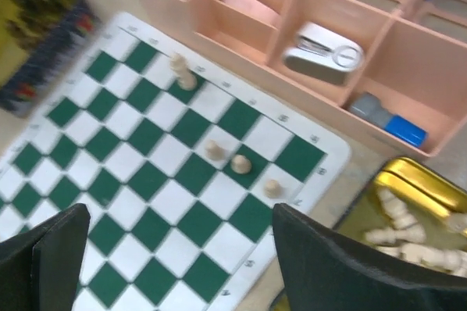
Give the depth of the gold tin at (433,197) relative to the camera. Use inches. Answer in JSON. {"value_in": 10.8}
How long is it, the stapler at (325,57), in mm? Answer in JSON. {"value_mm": 57}
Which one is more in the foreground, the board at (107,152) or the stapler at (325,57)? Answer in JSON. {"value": "stapler"}
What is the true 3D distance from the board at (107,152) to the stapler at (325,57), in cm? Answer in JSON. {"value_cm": 24.4}
